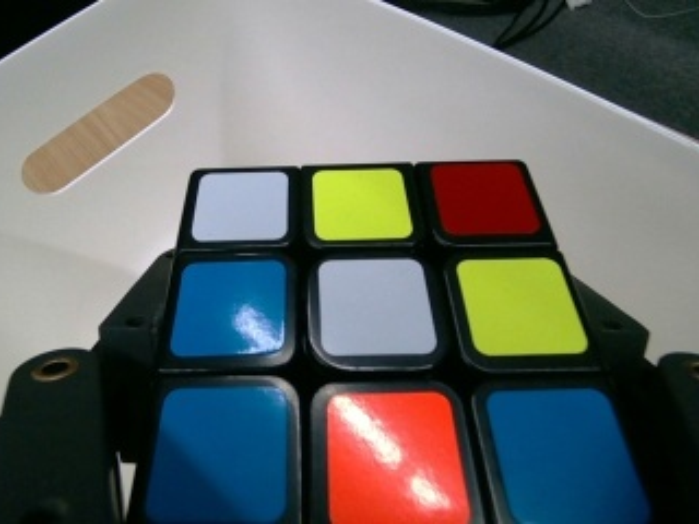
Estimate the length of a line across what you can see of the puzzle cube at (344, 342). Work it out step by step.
True span ≈ 6.4 cm
Endpoints: (158, 344), (595, 340)
Span in pixels = √((595 - 158)² + (344 - 340)²) = 437 px
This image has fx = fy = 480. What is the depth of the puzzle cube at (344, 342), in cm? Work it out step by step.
Distance = focal length · true span / span in pixels = 480 · 6.4 / 437 = 7.0 cm
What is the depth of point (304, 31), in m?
0.205
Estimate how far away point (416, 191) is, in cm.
8.7
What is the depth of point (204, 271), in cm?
7.6
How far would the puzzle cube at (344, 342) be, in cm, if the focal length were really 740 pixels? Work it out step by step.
Distance = focal length · true span / span in pixels = 740 · 6.4 / 437 = 10.8 cm
